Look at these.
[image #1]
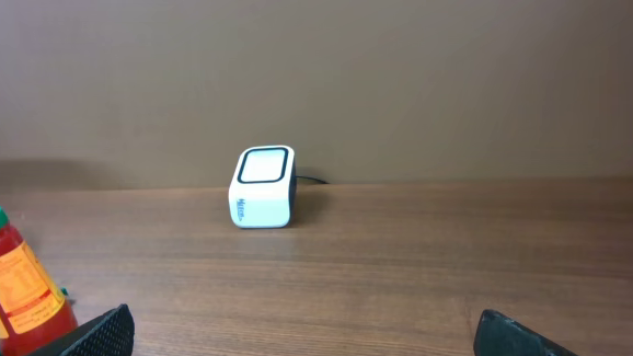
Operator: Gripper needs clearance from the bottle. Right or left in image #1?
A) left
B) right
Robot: B)
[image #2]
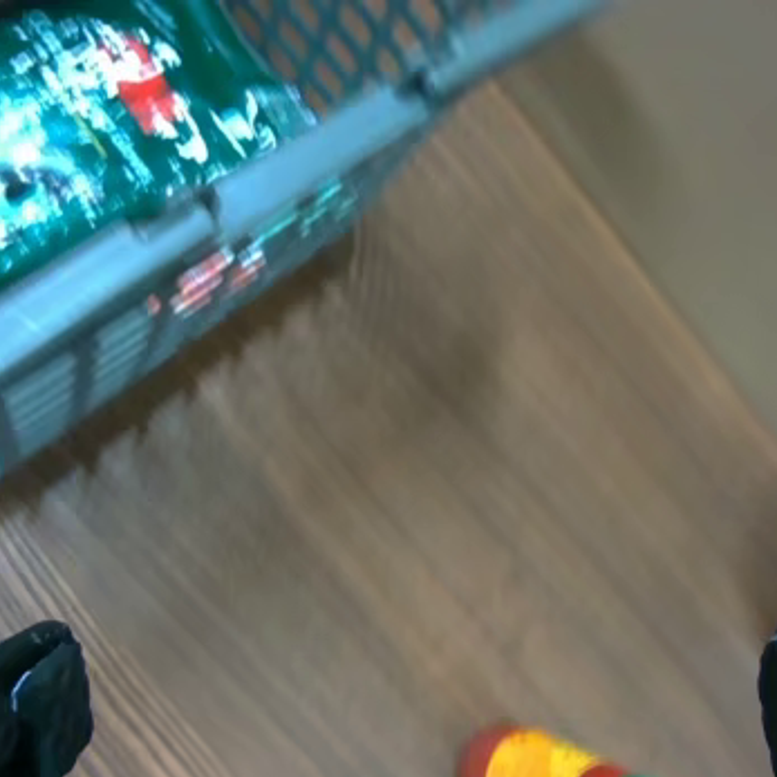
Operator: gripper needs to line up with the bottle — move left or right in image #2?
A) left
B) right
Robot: B)
